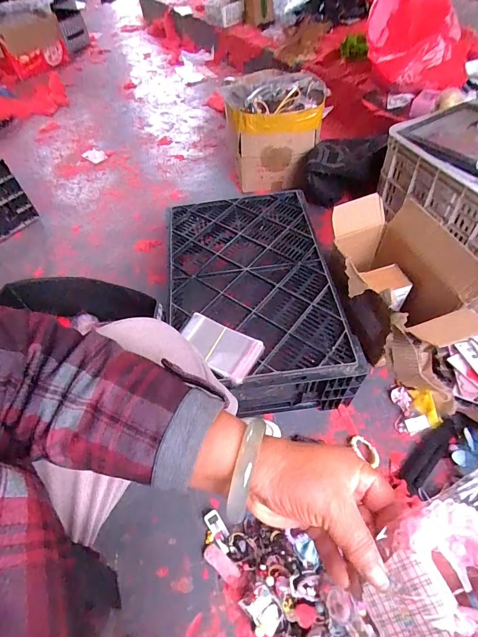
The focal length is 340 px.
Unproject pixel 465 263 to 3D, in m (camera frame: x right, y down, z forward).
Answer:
(0.465, -0.113, 0.705)

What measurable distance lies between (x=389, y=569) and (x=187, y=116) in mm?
1991

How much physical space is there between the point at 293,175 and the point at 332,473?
114.2 cm

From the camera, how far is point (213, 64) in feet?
6.743

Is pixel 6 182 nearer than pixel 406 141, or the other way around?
pixel 406 141

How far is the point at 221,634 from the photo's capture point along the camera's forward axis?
0.581 m

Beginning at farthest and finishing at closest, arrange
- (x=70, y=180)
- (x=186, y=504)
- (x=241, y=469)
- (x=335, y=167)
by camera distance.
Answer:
1. (x=70, y=180)
2. (x=335, y=167)
3. (x=186, y=504)
4. (x=241, y=469)

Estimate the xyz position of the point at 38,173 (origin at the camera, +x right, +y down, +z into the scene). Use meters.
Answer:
(-0.912, -0.660, 1.564)

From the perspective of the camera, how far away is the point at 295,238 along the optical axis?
2.881 ft

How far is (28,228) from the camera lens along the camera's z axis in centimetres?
127.1

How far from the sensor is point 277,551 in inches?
24.01

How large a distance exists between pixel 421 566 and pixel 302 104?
3.835ft

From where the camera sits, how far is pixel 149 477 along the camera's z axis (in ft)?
0.875

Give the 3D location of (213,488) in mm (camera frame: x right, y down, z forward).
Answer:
(-20, 132, 266)

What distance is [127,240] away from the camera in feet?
3.966

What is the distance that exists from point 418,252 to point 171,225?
24.29 inches

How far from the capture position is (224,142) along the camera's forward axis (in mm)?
1457

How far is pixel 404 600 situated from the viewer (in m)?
0.213

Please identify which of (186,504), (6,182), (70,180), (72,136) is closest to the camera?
(186,504)

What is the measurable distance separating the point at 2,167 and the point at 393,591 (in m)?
1.483

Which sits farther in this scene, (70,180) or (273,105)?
(70,180)

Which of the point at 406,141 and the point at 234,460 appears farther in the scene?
the point at 406,141

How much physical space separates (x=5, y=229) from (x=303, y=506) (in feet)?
4.660
